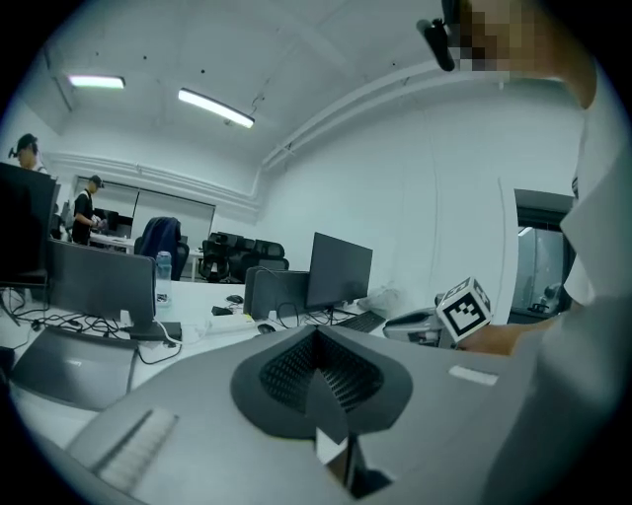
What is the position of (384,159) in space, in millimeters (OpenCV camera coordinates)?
(716, -955, 1300)

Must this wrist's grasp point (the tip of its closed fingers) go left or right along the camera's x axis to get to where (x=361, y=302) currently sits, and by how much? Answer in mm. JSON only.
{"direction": "right", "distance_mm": 340}

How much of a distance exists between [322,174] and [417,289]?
1.85 metres

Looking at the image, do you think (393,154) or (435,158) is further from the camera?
(393,154)

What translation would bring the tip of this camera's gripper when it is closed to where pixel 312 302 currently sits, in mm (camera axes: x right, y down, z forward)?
(-19, 187, 577)

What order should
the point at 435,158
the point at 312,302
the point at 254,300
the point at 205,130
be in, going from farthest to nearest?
the point at 205,130 → the point at 435,158 → the point at 312,302 → the point at 254,300

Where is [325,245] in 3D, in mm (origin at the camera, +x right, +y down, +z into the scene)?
(51, -34, 711)

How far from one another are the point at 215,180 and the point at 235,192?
53.6 centimetres

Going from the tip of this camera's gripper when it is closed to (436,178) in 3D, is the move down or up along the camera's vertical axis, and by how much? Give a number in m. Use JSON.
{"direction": "up", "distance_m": 0.656}

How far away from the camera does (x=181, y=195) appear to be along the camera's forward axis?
2.39 metres

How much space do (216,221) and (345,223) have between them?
9.383 ft

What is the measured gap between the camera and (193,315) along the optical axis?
1.729 ft

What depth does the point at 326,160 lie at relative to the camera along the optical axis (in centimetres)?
196.2

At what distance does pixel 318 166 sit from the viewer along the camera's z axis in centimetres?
207.5

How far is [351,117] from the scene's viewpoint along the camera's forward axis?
1.72 m

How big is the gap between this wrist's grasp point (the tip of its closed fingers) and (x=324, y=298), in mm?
657

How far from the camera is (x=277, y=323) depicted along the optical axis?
666 mm

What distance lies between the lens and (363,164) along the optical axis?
1483 millimetres

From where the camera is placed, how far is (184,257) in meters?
1.00

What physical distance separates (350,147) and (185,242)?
133.13 inches

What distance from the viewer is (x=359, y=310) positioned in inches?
40.28

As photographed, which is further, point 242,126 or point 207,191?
point 207,191

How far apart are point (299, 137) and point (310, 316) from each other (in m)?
2.61

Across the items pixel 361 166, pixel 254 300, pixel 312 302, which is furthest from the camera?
pixel 361 166

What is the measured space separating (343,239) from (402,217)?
2.084ft

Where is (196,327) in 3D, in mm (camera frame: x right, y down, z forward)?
(-458, 294, 447)

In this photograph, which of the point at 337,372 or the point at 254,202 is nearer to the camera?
the point at 337,372
